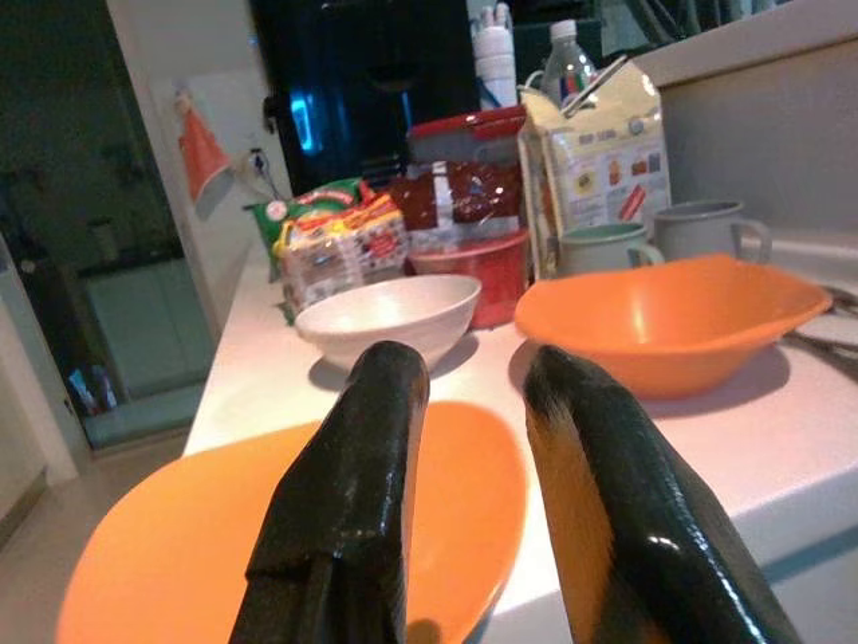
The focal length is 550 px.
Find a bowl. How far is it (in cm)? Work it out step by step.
Pixel: (394, 309)
Edges: (295, 322), (469, 322)
Apparent size = 469 − 295 = 174 px
Actual size ≈ 14.8 cm
Depth = focal length × actual size / apparent size = 550 × 14.8 / 174 = 46.8 cm
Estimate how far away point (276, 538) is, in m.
0.060
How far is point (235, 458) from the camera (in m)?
0.339
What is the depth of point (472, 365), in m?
0.459
